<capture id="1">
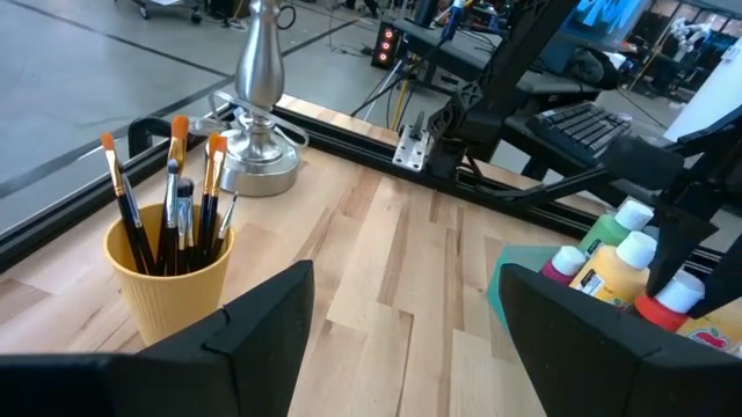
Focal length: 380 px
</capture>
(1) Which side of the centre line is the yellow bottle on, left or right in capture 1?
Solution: right
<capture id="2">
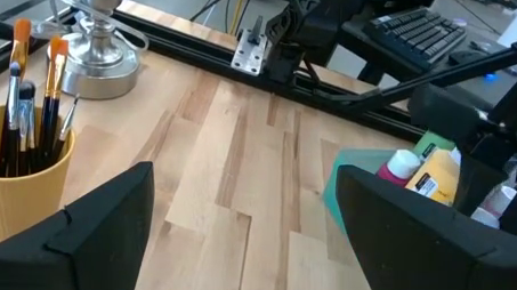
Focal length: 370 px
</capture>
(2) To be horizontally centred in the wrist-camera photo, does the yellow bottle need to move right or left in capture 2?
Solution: left
